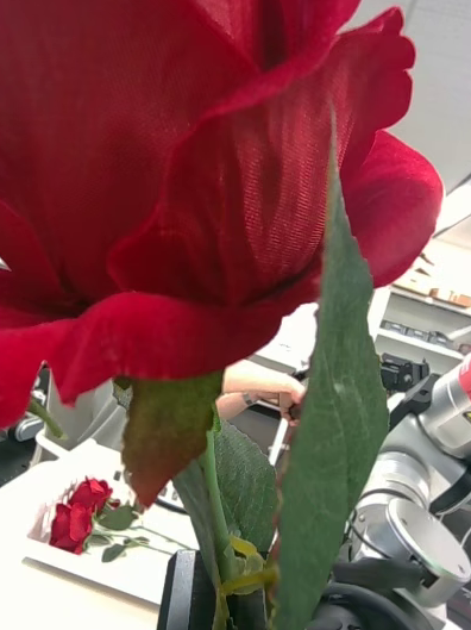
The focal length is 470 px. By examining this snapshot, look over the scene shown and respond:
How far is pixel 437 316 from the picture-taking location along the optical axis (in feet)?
17.931

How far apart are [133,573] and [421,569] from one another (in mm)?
577

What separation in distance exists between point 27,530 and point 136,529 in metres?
0.221

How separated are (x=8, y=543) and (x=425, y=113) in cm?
378.8

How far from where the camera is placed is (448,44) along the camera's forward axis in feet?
9.109

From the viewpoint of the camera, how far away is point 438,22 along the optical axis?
2.637 metres

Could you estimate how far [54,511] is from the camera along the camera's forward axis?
78.2 cm

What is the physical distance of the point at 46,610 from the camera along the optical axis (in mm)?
610

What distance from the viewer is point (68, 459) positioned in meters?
0.820

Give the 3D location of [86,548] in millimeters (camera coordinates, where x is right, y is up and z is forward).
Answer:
(-248, -388, 755)

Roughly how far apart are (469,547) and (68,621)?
3468 mm

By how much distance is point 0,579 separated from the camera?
0.638 m

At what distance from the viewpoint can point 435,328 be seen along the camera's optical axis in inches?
214.37

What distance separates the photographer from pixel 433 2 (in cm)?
252.2

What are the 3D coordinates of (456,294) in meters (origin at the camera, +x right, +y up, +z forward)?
(2.577, 0.235, 5.462)

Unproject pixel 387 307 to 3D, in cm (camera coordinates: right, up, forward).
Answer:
(182.3, 8.3, 563.4)
